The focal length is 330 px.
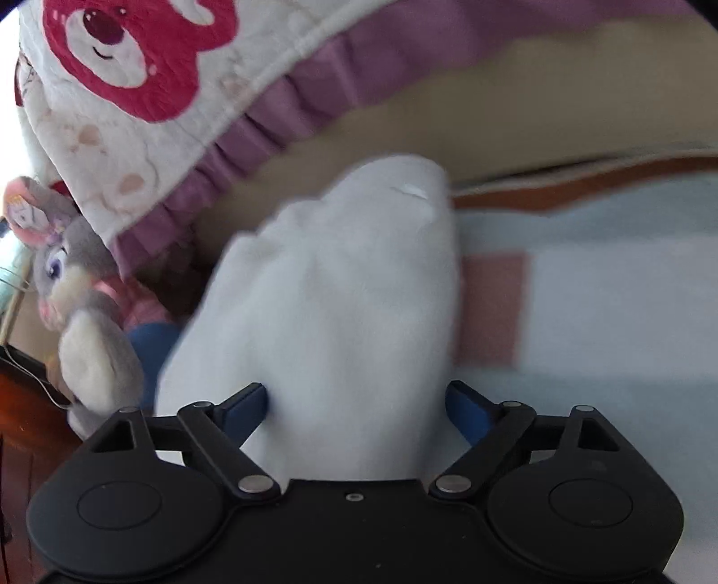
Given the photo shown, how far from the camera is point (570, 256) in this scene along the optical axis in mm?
105

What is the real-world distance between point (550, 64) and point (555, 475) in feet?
0.644

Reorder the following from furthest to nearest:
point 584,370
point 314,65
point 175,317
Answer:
point 175,317 → point 314,65 → point 584,370

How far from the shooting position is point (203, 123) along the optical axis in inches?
10.09

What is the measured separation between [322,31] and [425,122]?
9.4cm

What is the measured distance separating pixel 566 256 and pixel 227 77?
0.260 m

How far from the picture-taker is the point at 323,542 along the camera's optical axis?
4.4 cm

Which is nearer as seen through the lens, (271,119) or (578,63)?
(578,63)

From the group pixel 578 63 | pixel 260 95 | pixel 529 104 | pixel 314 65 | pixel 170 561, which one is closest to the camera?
pixel 170 561

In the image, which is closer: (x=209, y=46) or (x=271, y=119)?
(x=209, y=46)

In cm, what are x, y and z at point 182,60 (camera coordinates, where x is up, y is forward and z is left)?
(20.1, 18.9, 14.0)

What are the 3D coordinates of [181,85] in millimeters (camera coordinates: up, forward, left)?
(194, 214, 151)

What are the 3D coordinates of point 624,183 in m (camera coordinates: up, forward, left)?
(0.050, 0.094, -0.108)

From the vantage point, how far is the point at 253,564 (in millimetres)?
38

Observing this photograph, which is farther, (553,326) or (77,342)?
(77,342)

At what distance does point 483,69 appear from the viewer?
148 millimetres

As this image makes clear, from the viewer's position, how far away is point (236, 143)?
0.925 feet

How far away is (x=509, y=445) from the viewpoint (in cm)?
6.6

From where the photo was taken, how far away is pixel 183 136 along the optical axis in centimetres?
27.4

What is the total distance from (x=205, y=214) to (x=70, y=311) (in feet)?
0.834

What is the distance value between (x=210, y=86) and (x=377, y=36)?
15.1 centimetres

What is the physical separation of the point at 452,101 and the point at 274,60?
125mm

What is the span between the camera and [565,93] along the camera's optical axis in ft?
0.440
